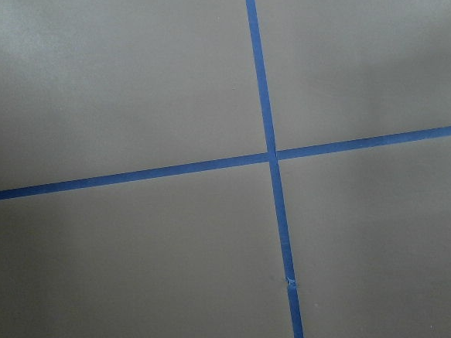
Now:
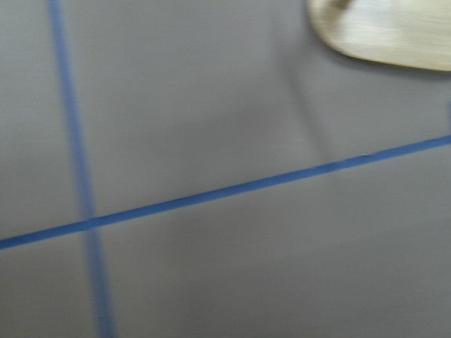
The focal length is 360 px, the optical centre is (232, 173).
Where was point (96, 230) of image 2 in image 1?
[277, 162]
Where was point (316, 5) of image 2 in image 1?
out of view
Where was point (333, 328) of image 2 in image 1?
out of view
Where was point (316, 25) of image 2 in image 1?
out of view
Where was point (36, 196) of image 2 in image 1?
[222, 126]
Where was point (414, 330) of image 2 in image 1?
out of view
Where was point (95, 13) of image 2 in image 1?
out of view
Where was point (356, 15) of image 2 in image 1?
out of view
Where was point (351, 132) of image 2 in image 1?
out of view
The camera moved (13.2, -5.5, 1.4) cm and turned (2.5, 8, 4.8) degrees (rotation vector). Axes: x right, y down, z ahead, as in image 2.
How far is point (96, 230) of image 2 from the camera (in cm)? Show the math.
Match in image 1: (277, 162)
Lens distortion: small
With the camera's turn undone = (277, 162) rotated by (-2.5, -8, -4.8) degrees = (226, 176)
Disparity in x = 226 - 96 = 130 px
Pixels from centre = 226 - 232 = -6 px
Depth = (focal length * move right - pixels from centre * move ahead) / disparity = (360 * 13.2 - (-6) * 1.4) / 130 = (4752 - (-8.4)) / 130 = 4760.4 / 130 = 36.6 cm
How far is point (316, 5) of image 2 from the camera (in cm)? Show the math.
Match in image 1: out of view, so can't triangulate
Depth by eye: about 38.8 cm
